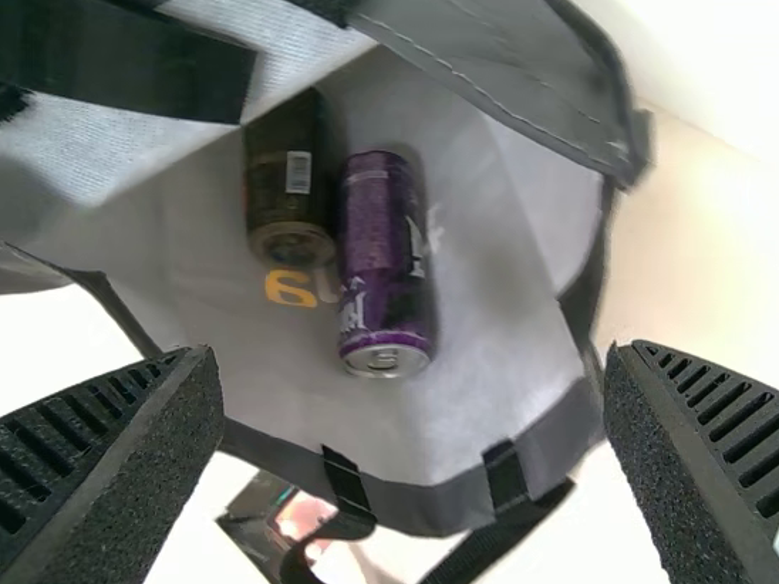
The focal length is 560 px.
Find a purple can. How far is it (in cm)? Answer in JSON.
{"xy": [387, 303], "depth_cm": 33.9}
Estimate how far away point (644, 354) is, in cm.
10.5
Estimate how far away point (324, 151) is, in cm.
40.8
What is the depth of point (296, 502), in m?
0.359
